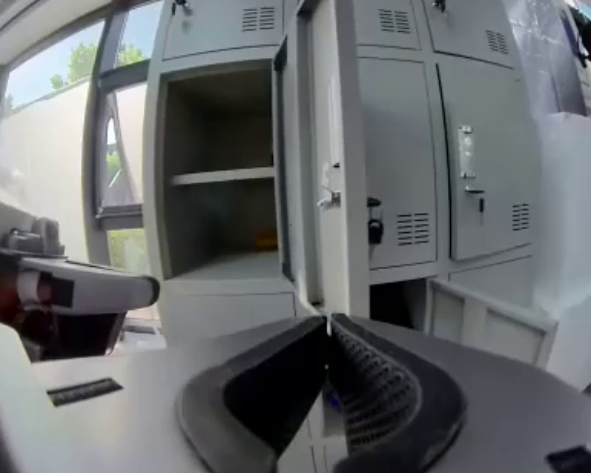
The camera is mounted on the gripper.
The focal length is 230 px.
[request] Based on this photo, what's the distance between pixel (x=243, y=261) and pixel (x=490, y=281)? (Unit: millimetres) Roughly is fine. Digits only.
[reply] 580
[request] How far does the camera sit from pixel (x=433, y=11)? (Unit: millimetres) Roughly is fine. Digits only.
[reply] 316
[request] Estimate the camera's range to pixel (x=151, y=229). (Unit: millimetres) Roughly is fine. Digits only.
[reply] 433
